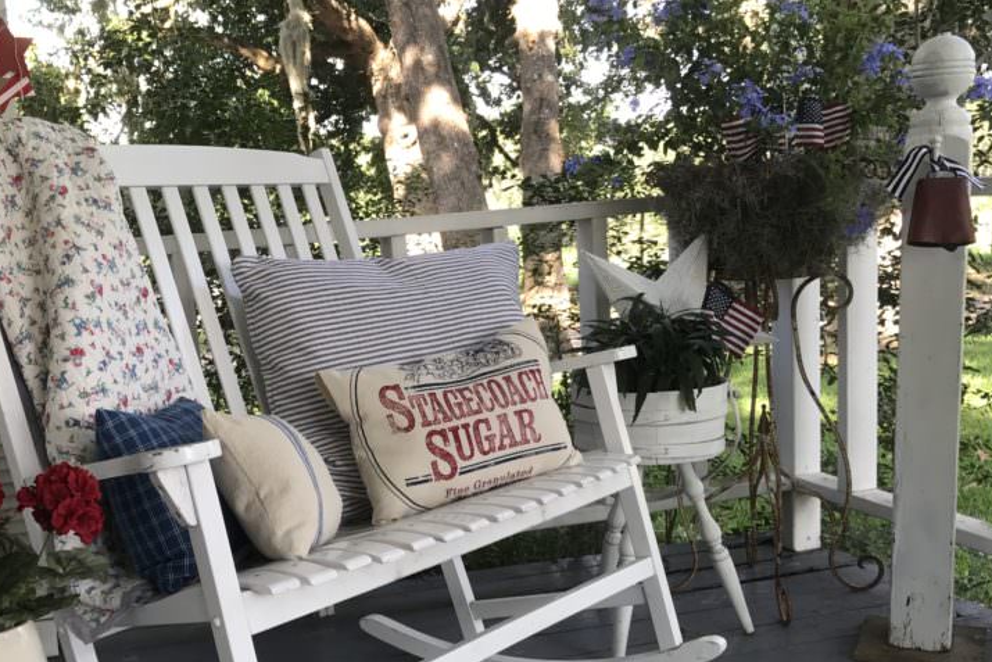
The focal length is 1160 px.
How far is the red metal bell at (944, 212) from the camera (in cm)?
211.7
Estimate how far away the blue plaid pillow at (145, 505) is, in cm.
172.2
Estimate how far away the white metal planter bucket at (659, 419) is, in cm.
242.0
